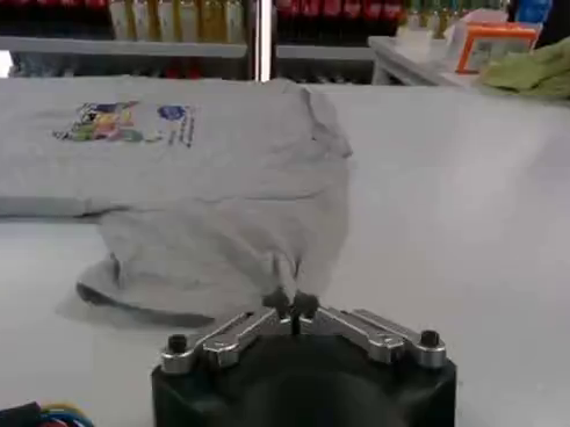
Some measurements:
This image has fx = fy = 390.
Estimate the true distance between point (53, 42) and the cloth @ (218, 233). Give it in cm. Format: JSON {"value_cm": 127.2}
Along the viewing direction, how far away is the cloth @ (218, 233) in cm? Format: JSON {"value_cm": 28.2}
Point (273, 85) and point (226, 210): which of them is farther from the lens? Format: JSON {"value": "point (273, 85)"}
Compute the norm of the vector from point (5, 324) to point (367, 233). Give it in cm. Format: JSON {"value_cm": 24.1}
